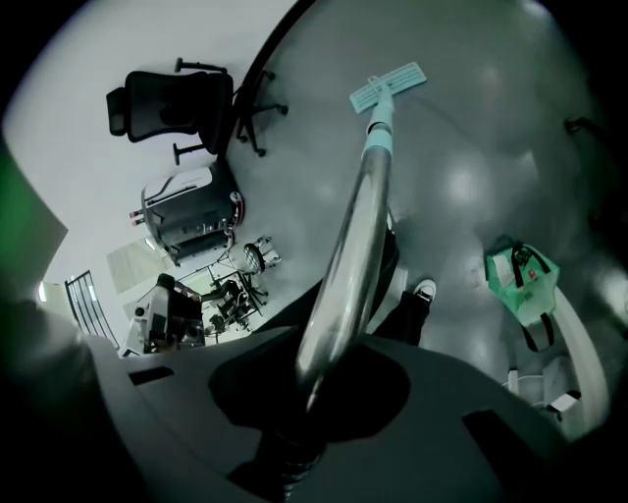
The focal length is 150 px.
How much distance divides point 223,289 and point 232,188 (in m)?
1.459

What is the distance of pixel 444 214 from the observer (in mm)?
488

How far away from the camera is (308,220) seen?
3.382 ft

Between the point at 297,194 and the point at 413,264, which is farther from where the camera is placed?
the point at 297,194

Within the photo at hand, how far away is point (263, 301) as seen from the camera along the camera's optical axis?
2391 mm

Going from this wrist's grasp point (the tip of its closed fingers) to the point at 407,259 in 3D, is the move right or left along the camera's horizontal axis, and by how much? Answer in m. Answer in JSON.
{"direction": "right", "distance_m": 0.480}

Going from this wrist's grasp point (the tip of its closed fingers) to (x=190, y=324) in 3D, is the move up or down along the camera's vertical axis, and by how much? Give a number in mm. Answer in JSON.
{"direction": "down", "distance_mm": 82}

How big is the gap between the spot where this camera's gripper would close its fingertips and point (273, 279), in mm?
1813

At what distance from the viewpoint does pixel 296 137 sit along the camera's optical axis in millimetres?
808

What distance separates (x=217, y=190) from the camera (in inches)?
55.87

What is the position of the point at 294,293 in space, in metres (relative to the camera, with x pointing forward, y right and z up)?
(1.581, -0.205, -0.443)

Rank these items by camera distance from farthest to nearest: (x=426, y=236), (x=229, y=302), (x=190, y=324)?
(x=229, y=302) → (x=426, y=236) → (x=190, y=324)

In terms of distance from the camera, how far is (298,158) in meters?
0.870

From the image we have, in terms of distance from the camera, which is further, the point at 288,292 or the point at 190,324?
the point at 288,292

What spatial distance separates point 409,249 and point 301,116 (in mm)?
986

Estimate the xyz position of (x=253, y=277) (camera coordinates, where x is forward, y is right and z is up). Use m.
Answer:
(2.341, -0.995, -0.411)

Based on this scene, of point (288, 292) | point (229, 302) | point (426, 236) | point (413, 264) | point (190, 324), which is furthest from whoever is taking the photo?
point (229, 302)

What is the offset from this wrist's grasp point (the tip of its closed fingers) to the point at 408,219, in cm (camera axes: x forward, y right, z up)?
(49.6, 44.3, 20.5)

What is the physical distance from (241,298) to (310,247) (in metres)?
1.760

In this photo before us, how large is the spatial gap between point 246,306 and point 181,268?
1.313 metres

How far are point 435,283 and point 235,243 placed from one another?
258.6 cm

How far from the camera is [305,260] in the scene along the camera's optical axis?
1228 millimetres

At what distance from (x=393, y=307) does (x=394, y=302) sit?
0.050 m

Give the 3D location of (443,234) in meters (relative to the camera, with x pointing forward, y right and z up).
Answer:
(0.516, 0.558, 0.080)

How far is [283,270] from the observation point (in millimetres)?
1560

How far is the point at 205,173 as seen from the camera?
4.453 feet
